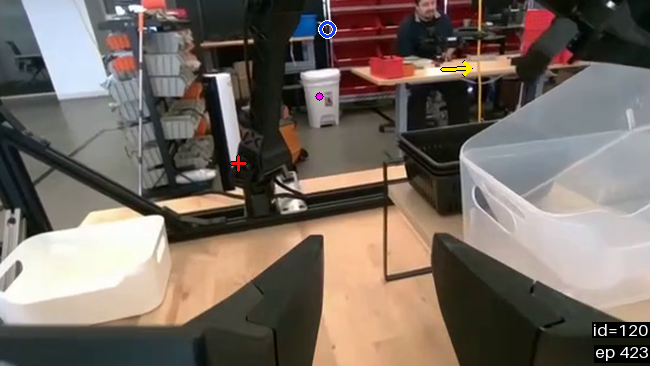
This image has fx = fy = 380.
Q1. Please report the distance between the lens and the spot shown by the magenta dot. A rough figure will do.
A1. 376 centimeters

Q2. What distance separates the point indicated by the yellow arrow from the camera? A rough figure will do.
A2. 251 centimeters

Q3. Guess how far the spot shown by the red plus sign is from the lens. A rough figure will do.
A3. 66 centimeters

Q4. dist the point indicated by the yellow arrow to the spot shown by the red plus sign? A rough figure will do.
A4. 230 centimeters

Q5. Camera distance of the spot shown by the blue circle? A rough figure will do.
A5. 388 centimeters

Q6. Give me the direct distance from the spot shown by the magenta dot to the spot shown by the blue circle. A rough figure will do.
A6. 73 centimeters

